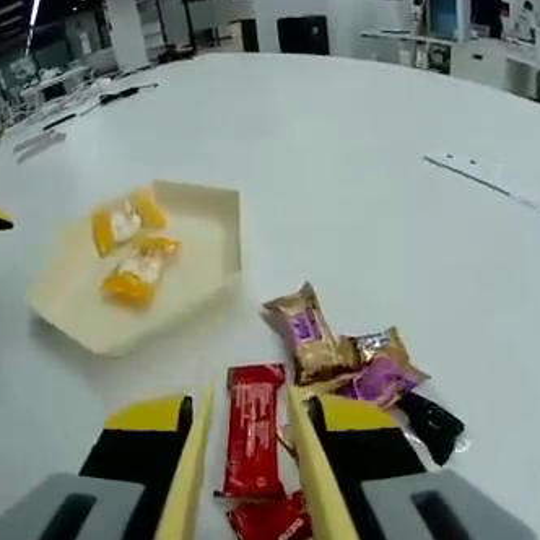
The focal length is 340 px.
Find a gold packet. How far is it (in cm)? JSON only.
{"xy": [298, 316], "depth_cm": 22.0}
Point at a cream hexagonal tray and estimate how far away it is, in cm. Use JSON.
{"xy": [67, 296], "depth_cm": 28.3}
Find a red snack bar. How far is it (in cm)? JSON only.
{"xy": [269, 527], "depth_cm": 12.4}
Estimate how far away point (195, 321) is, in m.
0.250
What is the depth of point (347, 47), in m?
2.478
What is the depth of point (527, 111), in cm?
55.8
